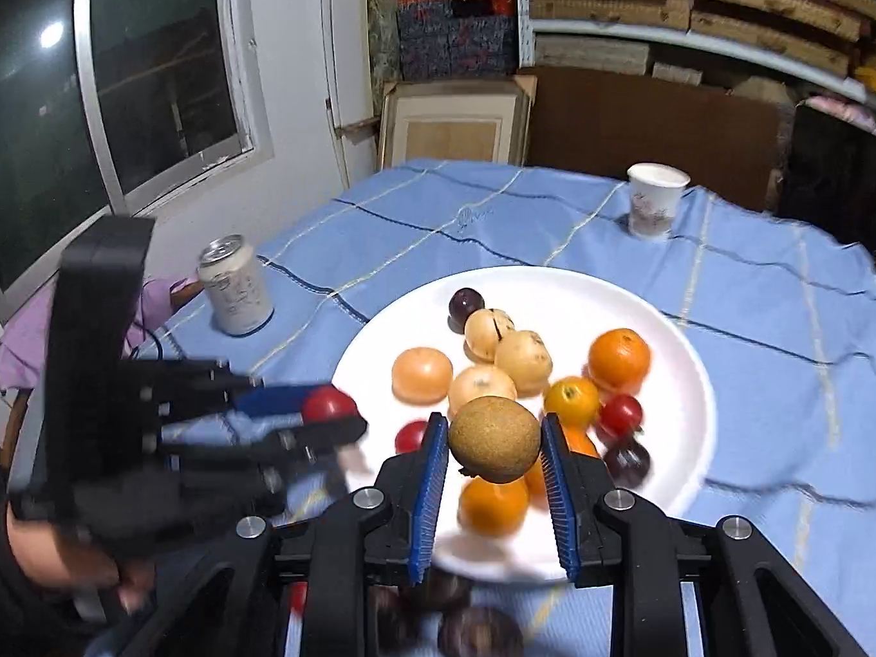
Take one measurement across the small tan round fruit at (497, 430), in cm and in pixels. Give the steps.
Actual span ≈ 2.5 cm
Edges: (481, 476), (509, 399)
Span in the image = √((509 − 481)² + (476 − 399)²) = 82 px
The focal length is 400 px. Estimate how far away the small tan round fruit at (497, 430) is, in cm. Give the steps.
Depth = focal length × actual span / span in the image = 400 × 2.5 / 82 = 12.2 cm
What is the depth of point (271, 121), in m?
1.112
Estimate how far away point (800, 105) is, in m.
0.741
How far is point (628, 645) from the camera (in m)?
0.043
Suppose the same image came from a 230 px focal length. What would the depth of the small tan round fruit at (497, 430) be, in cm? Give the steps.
Depth = focal length × actual span / span in the image = 230 × 2.5 / 82 = 7.0 cm
